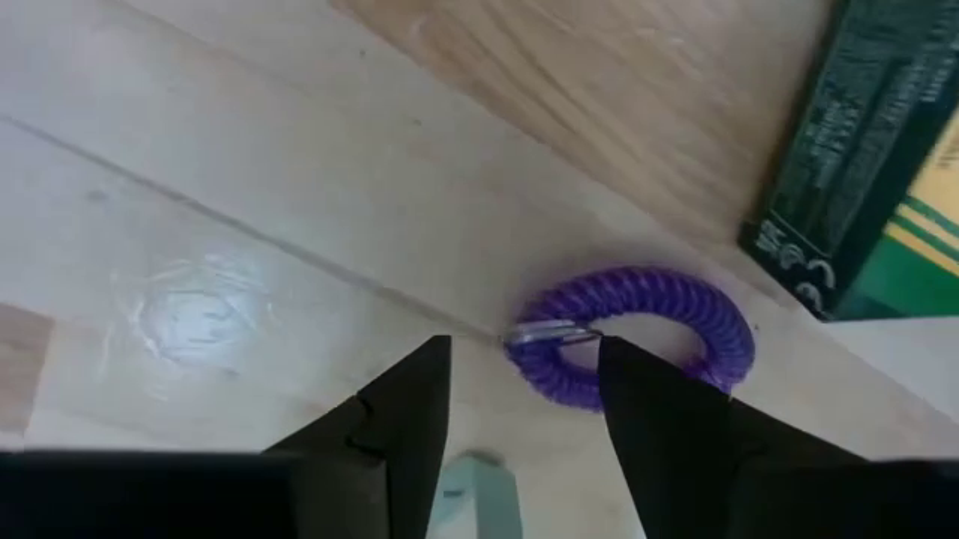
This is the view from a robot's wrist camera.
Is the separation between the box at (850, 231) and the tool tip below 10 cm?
Yep.
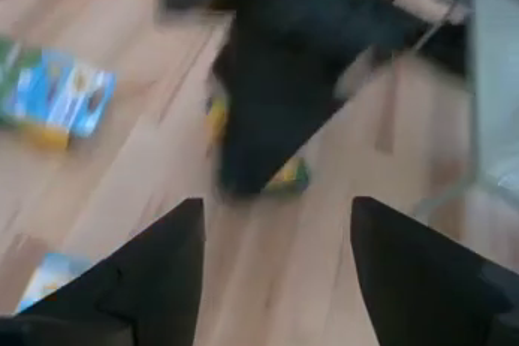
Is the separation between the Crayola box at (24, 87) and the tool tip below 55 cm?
Yep.
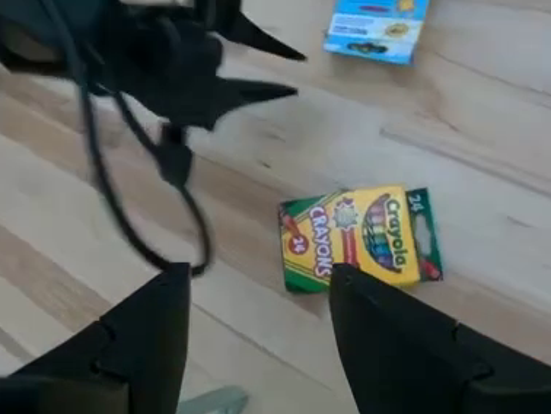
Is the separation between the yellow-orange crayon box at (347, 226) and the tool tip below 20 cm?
Nope.
